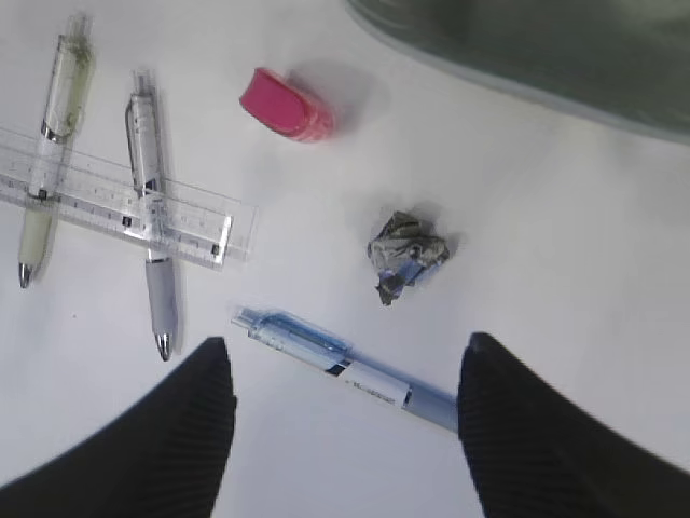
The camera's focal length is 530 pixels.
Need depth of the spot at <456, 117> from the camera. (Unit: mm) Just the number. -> 234
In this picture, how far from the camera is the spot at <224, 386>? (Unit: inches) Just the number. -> 4.3
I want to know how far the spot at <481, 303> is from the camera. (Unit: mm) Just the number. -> 243
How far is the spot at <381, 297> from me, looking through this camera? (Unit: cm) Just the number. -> 23.6
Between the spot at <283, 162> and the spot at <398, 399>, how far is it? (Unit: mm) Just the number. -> 126
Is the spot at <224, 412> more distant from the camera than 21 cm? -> nope
